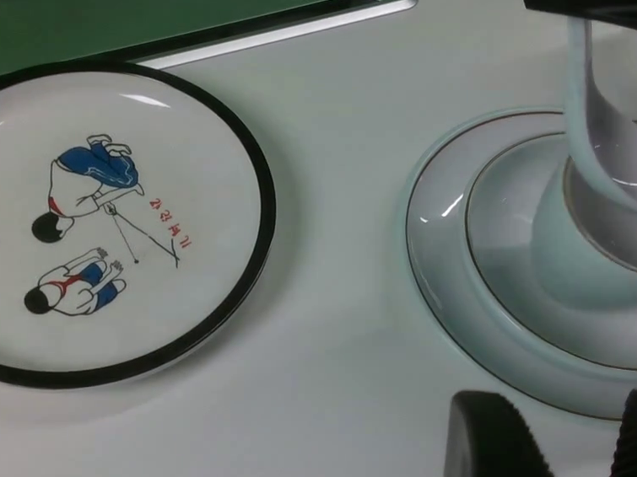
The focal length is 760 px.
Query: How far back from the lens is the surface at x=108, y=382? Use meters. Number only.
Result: 0.315
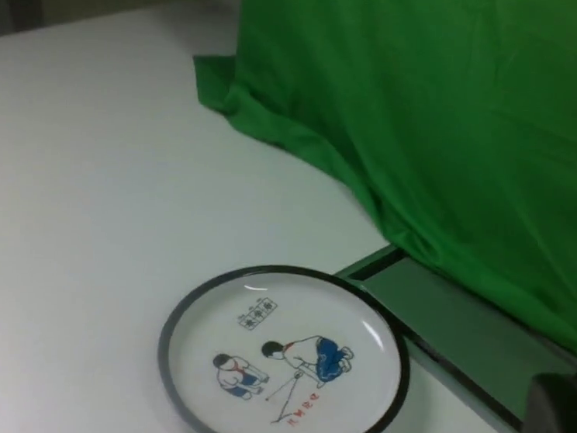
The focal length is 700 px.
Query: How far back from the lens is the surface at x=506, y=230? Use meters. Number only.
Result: 0.613
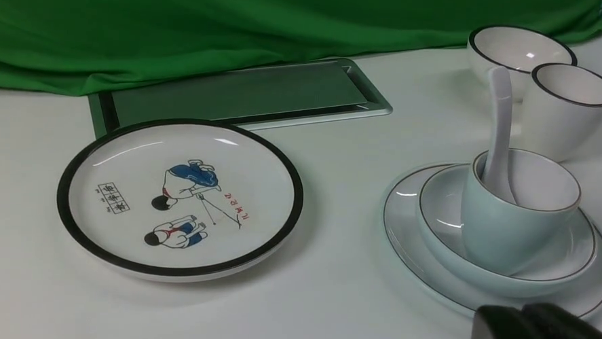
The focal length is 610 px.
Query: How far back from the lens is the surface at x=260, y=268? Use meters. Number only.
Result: 0.452
